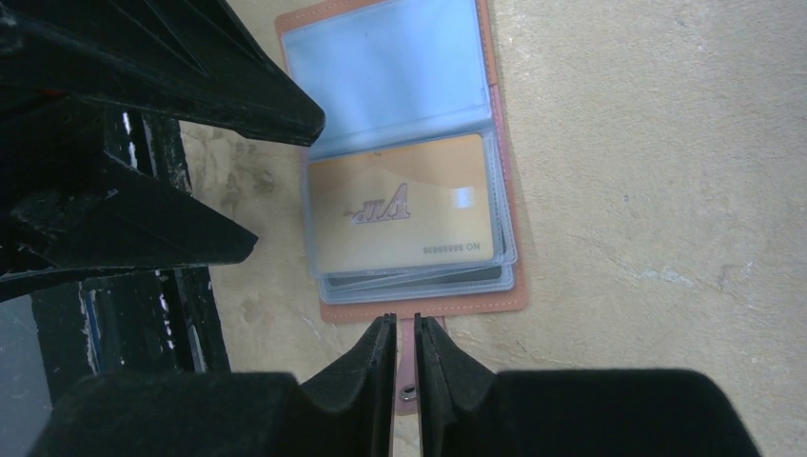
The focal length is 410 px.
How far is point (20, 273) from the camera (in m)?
0.142
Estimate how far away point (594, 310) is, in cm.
18.1
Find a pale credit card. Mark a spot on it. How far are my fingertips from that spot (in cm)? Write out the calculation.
Where the fingertips would meet: at (405, 307), depth ≈ 14.8 cm
Pale credit card: at (399, 204), depth ≈ 18.6 cm
Forward = object depth - fingertip depth = 18.6 - 14.8 = 3.8 cm
Right of the fingertips ≈ -0.3 cm
Down from the fingertips ≈ -4.0 cm
Straight-line distance = √(forward² + right² + down²) = √(3.8² + (-0.3)² + (-4.0)²) = 5.5 cm
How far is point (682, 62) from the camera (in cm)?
16.3
